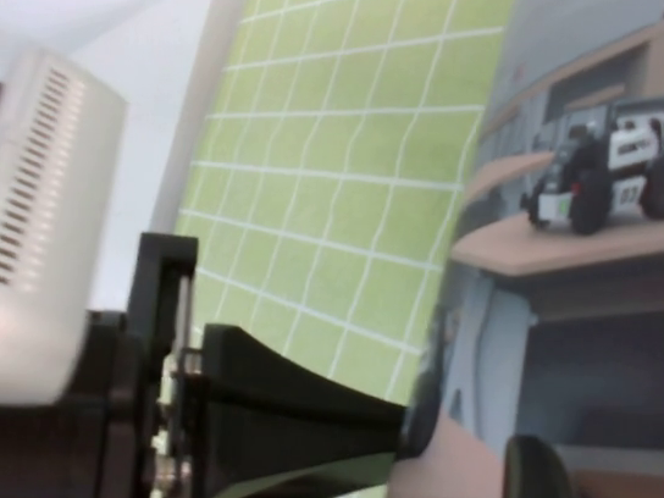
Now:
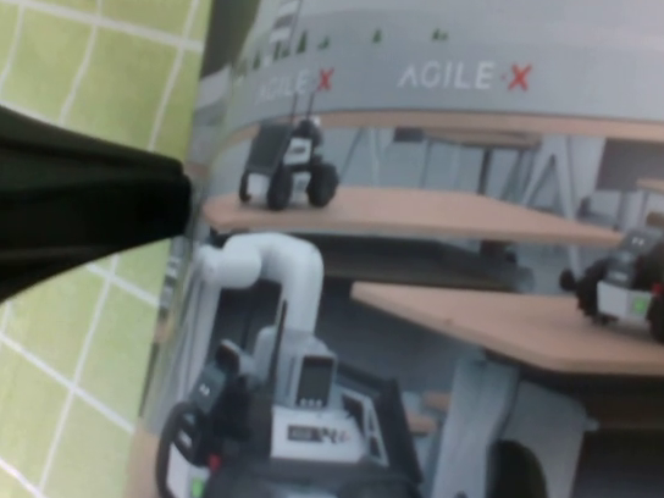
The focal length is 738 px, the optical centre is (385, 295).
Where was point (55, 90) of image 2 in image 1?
[420, 240]
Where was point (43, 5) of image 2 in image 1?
[407, 179]
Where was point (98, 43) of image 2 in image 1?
[456, 201]
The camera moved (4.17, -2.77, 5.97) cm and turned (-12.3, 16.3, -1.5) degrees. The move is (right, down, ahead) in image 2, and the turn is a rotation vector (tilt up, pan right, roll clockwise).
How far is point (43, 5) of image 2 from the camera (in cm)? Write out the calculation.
Match in image 1: (407, 179)
Lens distortion: small
Without the rotation = (407, 179) rotated by (12.3, -16.3, 1.5) degrees = (192, -2)
Disparity in x = 192 - 43 = 149 px
Pixels from centre = 192 - 385 = -193 px
Depth = (focal length * move right - pixels from centre * move ahead) / disparity = (738 * 4.17 - (-193) * 5.97) / 149 = (3077.46 - (-1152.21)) / 149 = 4229.67 / 149 = 28.4 cm
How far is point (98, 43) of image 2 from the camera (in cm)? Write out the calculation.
Match in image 1: (456, 201)
Lens distortion: small
Without the rotation = (456, 201) rotated by (12.3, -16.3, 1.5) degrees = (246, 29)
Disparity in x = 246 - 98 = 148 px
Pixels from centre = 246 - 385 = -139 px
Depth = (focal length * move right - pixels from centre * move ahead) / disparity = (738 * 4.17 - (-139) * 5.97) / 148 = (3077.46 - (-829.83)) / 148 = 3907.29 / 148 = 26.4 cm
